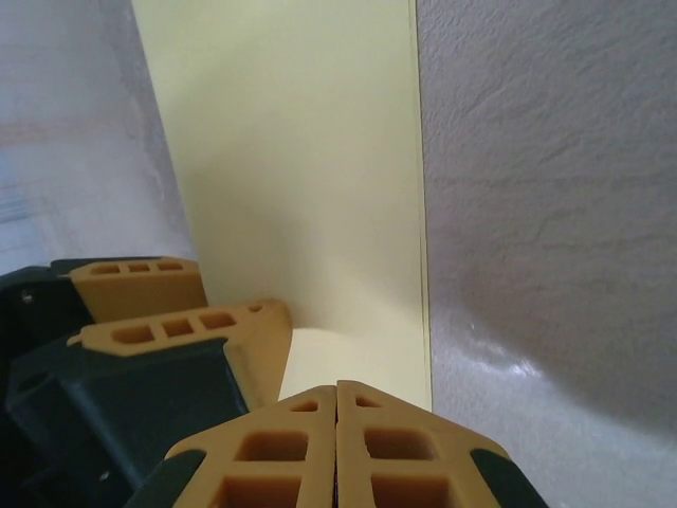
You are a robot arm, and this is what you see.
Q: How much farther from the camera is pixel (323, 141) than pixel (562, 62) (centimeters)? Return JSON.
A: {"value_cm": 4}
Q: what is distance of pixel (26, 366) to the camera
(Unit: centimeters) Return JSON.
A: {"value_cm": 10}
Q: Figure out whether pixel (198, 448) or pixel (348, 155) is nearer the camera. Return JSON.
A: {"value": "pixel (198, 448)"}
